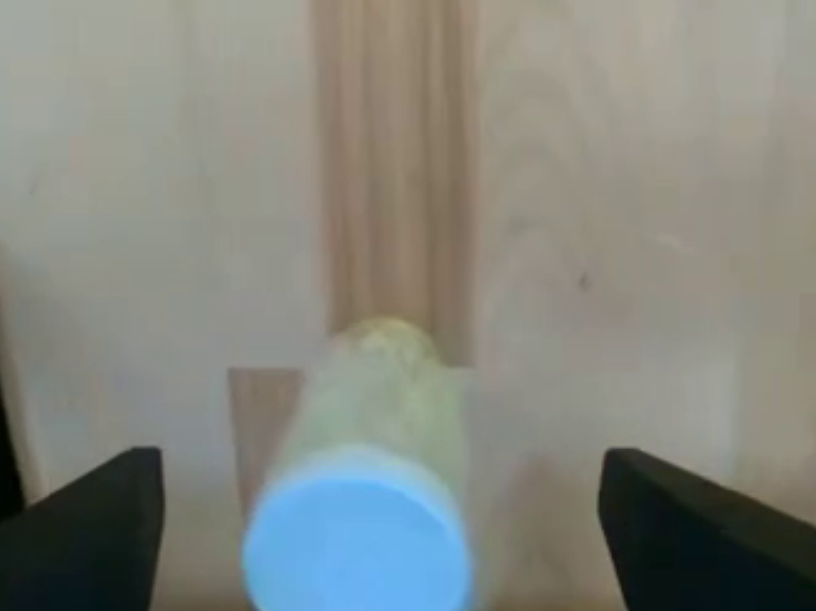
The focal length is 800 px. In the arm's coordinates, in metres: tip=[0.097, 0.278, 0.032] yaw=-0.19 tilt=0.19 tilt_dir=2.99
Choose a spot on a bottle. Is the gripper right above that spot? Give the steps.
Bottle: at (363, 526)
Spot straight below the gripper: (400, 473)
Offset right in the picture ≈ -0.001 m
Offset up in the picture ≈ 0.006 m (measured parallel to the ground, though from here the point appears below the landing spot)
Picture right, in the arm's axes = (cos(yaw), sin(yaw)) = (cos(-0.19), sin(-0.19)) = (0.982, -0.189)
Picture up, in the arm's axes = (-sin(yaw), cos(yaw)) = (0.189, 0.982)
Move = offset right × picture right + offset up × picture up = -0.001 × (0.982, -0.189) + 0.006 × (0.189, 0.982) = (0.000, 0.006) m
Target = tip + move = (0.097, 0.278) + (0.000, 0.006) = (0.097, 0.284) m
Distance to move = √(0.000² + 0.006²) = 0.006 m
Lined up (within 0.02 m)? 0.006 < 0.02, so yes
